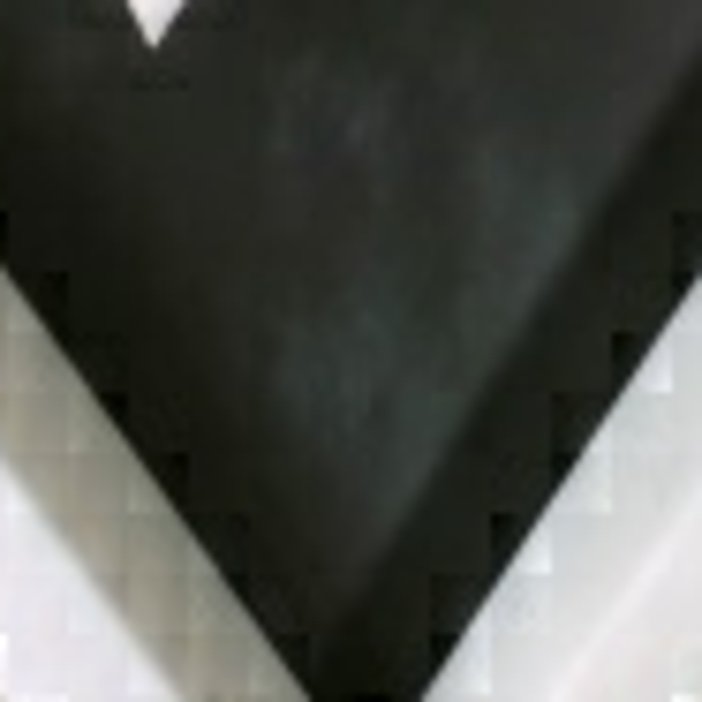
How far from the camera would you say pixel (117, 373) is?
Roughly 21.3 centimetres from the viewpoint.

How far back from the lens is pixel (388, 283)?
The depth is 21.0 centimetres.

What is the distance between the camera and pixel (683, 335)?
The depth is 20.6 centimetres.

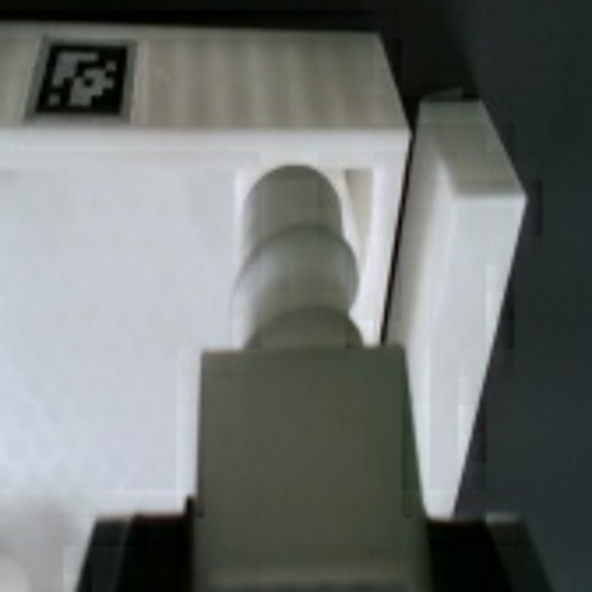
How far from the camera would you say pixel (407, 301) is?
Roughly 18.0 centimetres from the viewpoint.

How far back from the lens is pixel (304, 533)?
The depth is 7.0 centimetres.

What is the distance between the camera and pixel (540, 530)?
The depth is 26.7 centimetres.

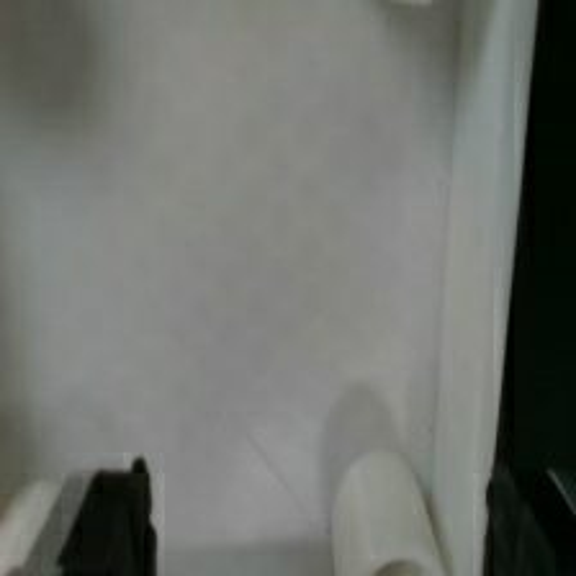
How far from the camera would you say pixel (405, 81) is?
Roughly 11.7 centimetres from the viewpoint.

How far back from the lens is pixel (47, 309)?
The depth is 12.5 centimetres.

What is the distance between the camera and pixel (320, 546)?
The depth is 14.8 centimetres.

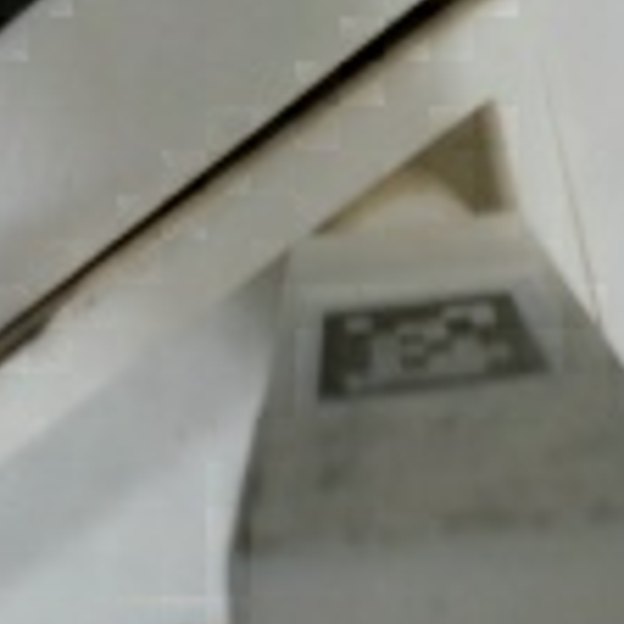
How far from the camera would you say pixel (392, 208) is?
Roughly 11.3 centimetres from the viewpoint.

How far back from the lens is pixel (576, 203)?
The depth is 10.9 centimetres.

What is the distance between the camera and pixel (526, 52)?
The depth is 10.7 centimetres.

